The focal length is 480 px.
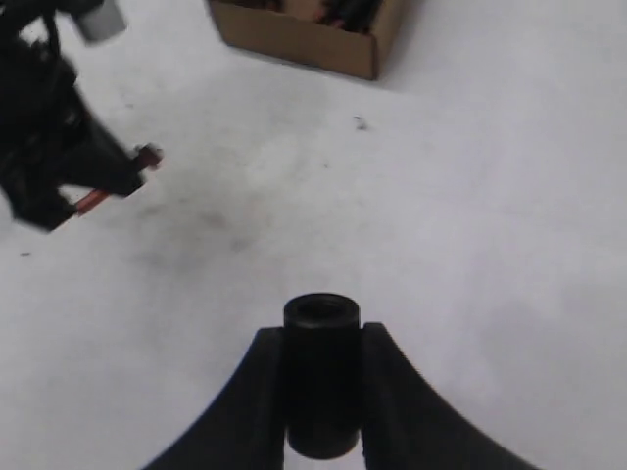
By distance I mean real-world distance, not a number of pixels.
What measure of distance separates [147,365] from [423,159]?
0.242 m

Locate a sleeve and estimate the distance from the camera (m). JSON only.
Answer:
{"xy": [322, 383], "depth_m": 0.102}

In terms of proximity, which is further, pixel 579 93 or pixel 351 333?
pixel 579 93

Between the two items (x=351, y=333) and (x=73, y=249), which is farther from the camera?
(x=73, y=249)

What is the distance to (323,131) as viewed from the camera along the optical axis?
376mm

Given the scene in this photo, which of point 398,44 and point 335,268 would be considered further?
point 398,44

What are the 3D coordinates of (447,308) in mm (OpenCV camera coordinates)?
(85, 63, 318)

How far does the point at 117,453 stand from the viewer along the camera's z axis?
0.296 meters

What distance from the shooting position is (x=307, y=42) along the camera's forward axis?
384mm

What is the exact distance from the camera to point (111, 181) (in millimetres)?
264

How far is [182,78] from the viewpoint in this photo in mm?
401

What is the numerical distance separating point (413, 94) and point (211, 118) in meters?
0.164

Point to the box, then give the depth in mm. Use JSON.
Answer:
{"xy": [295, 40], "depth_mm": 387}

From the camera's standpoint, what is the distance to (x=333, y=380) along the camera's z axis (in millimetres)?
102

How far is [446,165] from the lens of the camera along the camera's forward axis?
35.9 centimetres

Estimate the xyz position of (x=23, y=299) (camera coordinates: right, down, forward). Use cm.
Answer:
(-20.5, 5.9, 33.5)

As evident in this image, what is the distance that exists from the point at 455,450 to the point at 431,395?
0.70 inches

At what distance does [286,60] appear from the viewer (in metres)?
0.407

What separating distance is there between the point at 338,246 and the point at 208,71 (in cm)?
18.8
